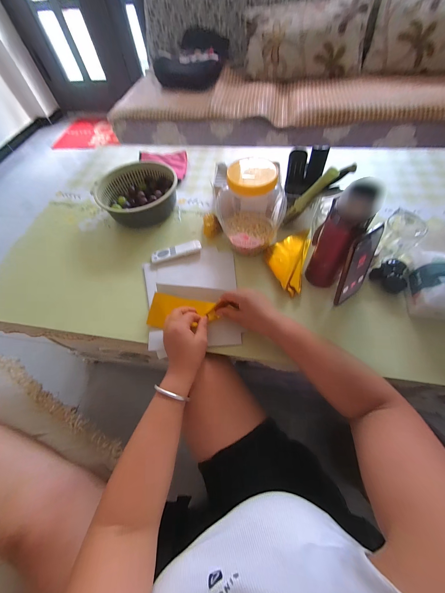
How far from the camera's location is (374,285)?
19.18 inches

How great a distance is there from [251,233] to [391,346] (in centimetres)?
37.0

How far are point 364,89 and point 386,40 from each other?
27.4 cm

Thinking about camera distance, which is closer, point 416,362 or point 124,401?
point 416,362

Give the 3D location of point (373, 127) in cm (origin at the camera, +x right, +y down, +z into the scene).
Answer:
(71.5, -80.3, 105.0)

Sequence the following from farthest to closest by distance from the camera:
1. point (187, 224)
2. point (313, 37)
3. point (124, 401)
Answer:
point (313, 37), point (124, 401), point (187, 224)

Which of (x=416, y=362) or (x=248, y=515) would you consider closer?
(x=248, y=515)

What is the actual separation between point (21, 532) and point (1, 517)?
0.053 metres

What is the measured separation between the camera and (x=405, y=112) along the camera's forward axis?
3.273 ft

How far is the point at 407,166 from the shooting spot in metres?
0.711

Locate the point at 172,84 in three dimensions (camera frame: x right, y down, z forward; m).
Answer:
(-0.300, -1.260, 1.315)

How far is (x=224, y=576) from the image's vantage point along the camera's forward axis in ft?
0.764

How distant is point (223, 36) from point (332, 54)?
69.1 cm

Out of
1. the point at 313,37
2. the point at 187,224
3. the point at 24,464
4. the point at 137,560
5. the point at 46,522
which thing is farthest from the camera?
the point at 313,37

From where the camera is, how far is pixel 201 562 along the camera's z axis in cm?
25.5

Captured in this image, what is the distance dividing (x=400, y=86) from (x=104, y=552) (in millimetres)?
1885

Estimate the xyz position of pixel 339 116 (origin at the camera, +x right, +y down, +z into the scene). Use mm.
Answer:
(569, -876, 1078)

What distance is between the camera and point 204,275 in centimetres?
54.0

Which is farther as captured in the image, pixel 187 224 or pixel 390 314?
pixel 187 224

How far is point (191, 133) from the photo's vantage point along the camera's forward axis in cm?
117.0

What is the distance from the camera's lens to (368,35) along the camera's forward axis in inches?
49.92

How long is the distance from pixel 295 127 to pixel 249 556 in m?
1.417

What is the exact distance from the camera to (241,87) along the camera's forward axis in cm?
121.0
